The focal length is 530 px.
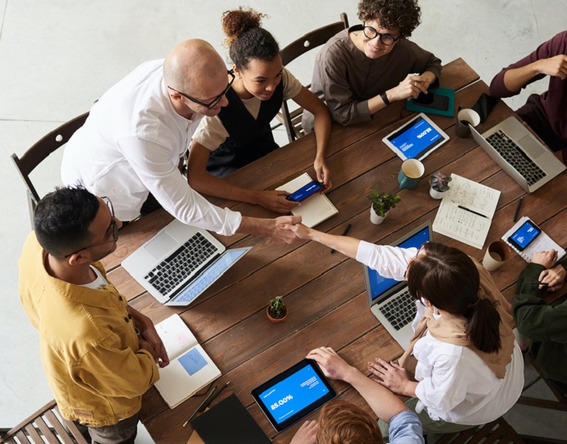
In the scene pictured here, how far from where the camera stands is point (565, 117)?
2896 mm

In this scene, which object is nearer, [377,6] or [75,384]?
[75,384]

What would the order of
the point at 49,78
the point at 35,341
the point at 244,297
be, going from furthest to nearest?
the point at 49,78, the point at 35,341, the point at 244,297

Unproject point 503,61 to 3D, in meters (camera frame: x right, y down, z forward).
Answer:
(1.71, -1.25, 4.09)

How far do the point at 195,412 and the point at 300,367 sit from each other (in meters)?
0.43

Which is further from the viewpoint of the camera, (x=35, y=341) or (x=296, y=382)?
(x=35, y=341)

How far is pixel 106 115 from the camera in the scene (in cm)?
208

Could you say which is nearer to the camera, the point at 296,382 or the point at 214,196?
the point at 296,382

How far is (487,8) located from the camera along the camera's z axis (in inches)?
170

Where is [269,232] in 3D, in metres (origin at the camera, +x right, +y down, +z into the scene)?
(-0.06, 0.04, 2.25)

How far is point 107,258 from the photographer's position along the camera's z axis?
2.25 metres

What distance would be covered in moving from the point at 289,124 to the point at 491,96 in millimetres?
1068

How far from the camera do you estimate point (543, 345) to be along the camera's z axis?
233 centimetres

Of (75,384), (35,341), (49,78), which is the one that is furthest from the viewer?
(49,78)

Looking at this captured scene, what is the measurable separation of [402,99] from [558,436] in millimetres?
2041

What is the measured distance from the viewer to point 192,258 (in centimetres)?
225

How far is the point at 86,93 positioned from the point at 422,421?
3150mm

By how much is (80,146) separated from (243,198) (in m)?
0.73

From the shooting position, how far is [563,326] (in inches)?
81.1

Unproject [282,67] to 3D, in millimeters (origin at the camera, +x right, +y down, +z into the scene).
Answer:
(-6, -678, 2305)

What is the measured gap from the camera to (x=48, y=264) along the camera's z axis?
1746 mm

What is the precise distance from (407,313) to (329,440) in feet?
2.53

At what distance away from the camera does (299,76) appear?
396cm
